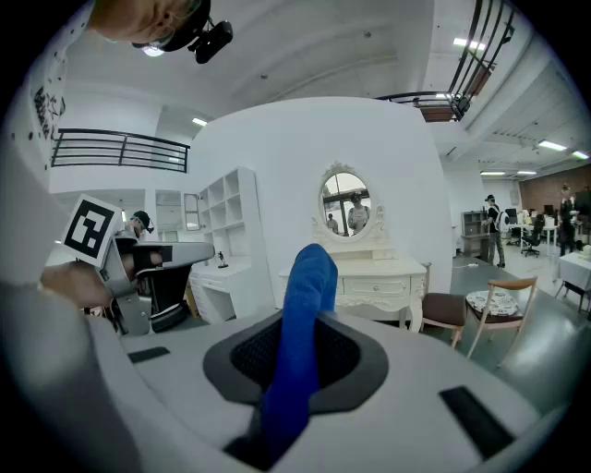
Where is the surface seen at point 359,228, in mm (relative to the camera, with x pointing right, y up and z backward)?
(521, 96, -1132)

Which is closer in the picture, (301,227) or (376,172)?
(376,172)

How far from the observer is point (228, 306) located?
1638 mm

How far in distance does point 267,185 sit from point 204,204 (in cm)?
107.5

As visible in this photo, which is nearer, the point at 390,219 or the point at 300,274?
the point at 300,274

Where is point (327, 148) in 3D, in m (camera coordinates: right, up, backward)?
(0.266, 0.849, -1.144)

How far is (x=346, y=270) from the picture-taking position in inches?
33.14

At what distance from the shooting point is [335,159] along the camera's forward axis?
1123mm

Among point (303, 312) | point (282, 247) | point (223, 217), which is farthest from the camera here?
point (223, 217)

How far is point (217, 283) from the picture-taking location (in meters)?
1.21

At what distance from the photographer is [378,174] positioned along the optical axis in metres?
0.99

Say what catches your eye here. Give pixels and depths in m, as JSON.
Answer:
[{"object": "blue cloth", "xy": [300, 346], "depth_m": 0.082}]

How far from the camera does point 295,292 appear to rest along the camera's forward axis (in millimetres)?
99

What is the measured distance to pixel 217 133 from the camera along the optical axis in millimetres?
1935

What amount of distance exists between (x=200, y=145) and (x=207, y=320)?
3.22m

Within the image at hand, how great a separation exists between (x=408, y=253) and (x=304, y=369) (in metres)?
1.23

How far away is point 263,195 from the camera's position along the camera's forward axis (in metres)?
1.54

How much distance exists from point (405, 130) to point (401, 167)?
36.9 cm
